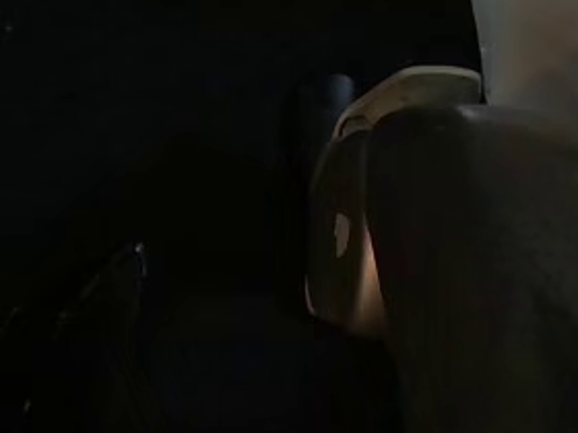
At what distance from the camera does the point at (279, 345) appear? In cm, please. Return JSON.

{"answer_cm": 62.1}

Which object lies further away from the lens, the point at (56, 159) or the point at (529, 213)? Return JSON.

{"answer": "point at (56, 159)"}

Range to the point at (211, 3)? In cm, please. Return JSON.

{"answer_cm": 59.5}

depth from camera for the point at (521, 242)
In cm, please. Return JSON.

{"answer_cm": 17.0}

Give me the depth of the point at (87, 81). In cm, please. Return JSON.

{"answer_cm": 59.7}

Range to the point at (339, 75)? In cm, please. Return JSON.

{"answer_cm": 61.0}

